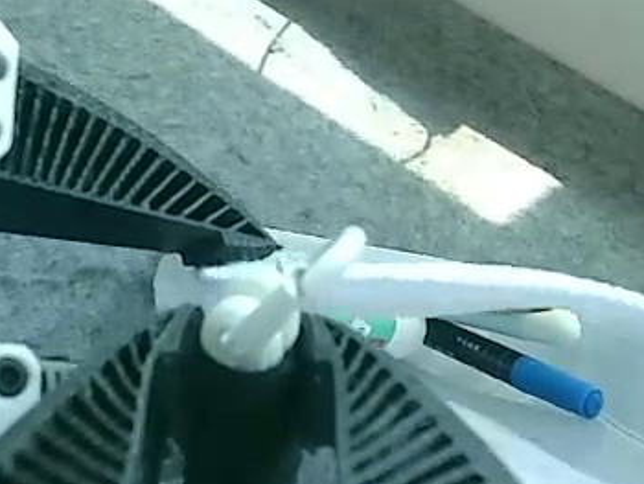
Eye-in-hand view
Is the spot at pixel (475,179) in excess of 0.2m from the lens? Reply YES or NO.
YES
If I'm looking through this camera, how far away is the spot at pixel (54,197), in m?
~0.14m
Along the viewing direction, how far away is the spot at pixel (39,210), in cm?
~14cm
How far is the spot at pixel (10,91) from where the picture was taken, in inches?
~5in
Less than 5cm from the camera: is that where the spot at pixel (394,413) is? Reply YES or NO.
NO
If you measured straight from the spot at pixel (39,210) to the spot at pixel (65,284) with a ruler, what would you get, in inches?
~7in
